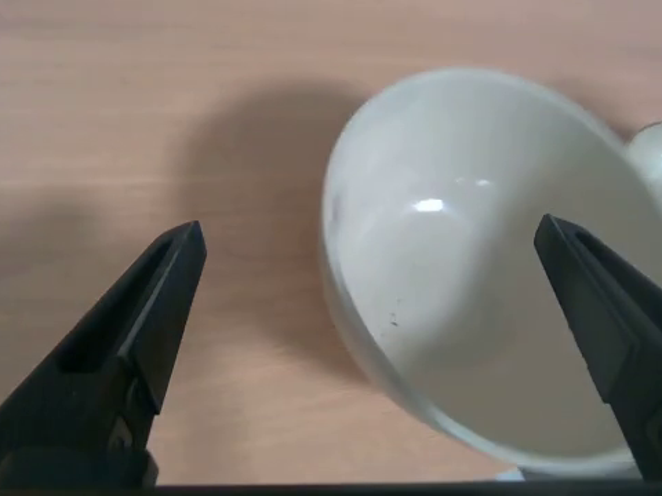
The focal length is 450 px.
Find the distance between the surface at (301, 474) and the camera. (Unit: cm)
~17.8 centimeters

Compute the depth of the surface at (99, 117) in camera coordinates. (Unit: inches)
~8.1 inches

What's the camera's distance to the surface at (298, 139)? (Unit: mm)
~231 millimeters

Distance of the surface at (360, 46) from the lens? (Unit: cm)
~26.2 centimeters

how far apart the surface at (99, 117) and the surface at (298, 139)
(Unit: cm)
~9.2 centimeters

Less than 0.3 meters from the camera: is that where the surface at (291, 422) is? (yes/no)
Yes

